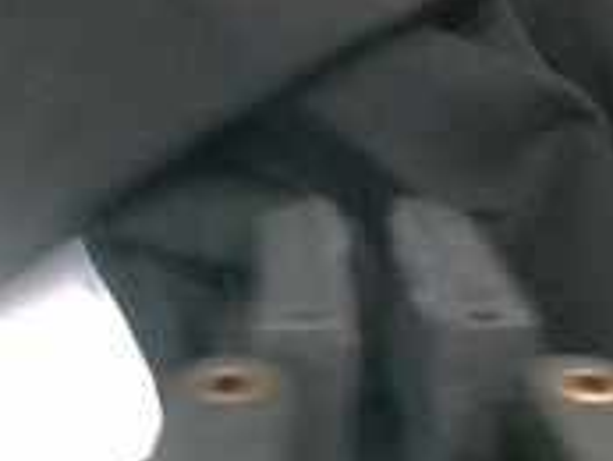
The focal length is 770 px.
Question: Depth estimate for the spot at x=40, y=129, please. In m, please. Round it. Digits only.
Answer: 0.12

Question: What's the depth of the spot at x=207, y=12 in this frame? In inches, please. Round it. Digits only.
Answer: 5

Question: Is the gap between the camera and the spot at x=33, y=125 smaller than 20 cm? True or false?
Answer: True

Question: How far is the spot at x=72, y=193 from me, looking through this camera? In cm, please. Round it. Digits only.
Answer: 12

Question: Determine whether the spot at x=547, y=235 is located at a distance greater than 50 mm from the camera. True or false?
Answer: True

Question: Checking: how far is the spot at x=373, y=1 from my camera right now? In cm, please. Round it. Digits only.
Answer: 12

